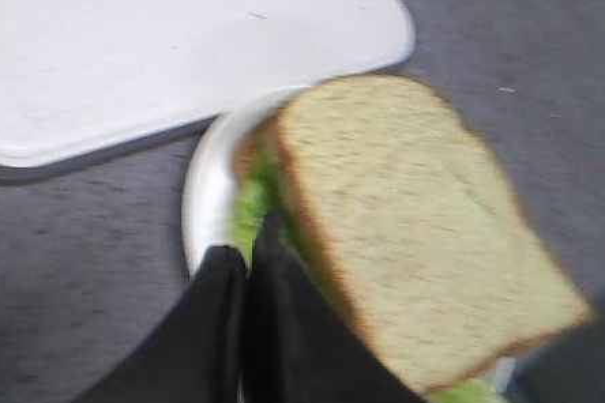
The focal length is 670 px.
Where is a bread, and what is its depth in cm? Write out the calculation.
Pixel: (406, 210)
Edge pixels: (324, 84), (495, 357)
Apparent size = sqrt((495 - 324)**2 + (357 - 84)**2) = 322 px
Actual size ~ 14.2 cm
Distance = focal length * actual size / apparent size = 670 * 14.2 / 322 = 29.5 cm
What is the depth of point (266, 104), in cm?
35.1
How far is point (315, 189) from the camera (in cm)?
29.2
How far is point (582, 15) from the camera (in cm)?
56.4
